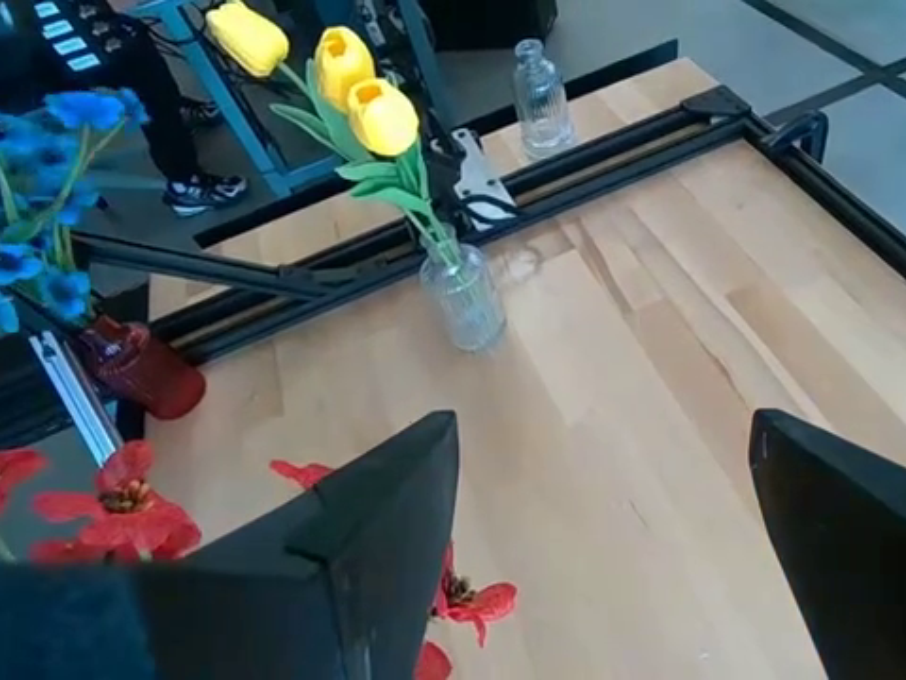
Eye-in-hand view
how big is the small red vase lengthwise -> 4.6 in
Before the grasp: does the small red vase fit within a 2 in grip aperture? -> no
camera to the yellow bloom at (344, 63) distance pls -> 12.8 in
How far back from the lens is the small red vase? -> 22.2 in
